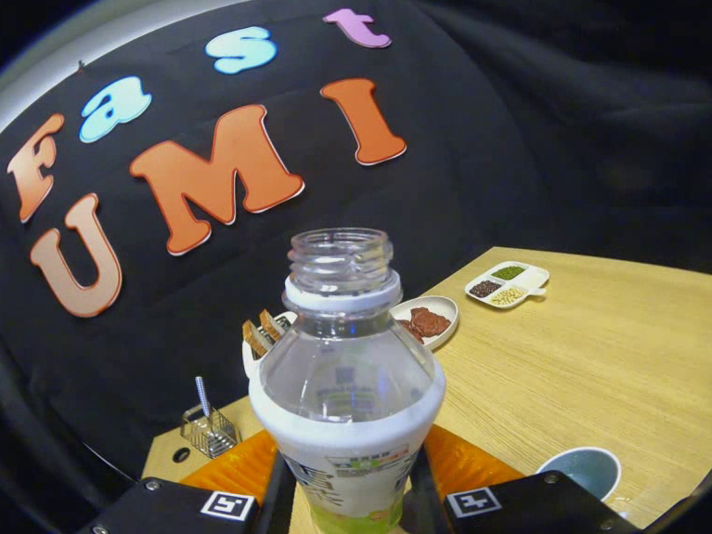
| closest between the spot at (535,394) and the spot at (234,493) | The spot at (234,493). |
| camera distance difference the spot at (531,421) vs the spot at (314,473) | 196 millimetres. |
| the spot at (531,421) / the spot at (391,435) distance | 327 millimetres. |
| the spot at (391,435) z-depth | 70 millimetres. |
| z offset the spot at (326,88) from the spot at (429,458) | 585 millimetres. |
